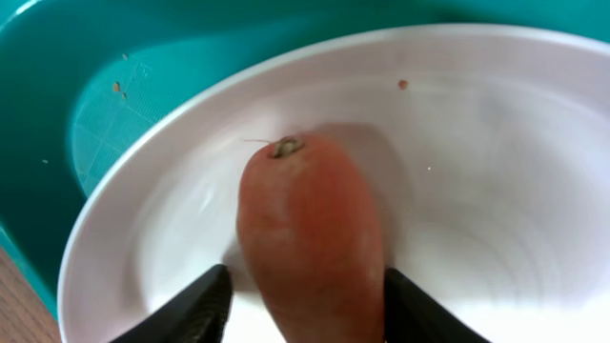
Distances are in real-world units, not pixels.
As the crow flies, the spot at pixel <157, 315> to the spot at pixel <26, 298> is 9.0 centimeters.
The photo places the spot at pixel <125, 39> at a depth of 6.9 centimeters.
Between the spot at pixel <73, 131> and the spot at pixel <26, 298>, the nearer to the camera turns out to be the spot at pixel <73, 131>.
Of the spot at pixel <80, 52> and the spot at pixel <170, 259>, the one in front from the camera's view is the spot at pixel <80, 52>.
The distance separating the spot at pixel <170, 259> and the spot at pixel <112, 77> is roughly 5.5 centimeters.
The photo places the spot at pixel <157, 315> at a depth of 6.3 centimeters.
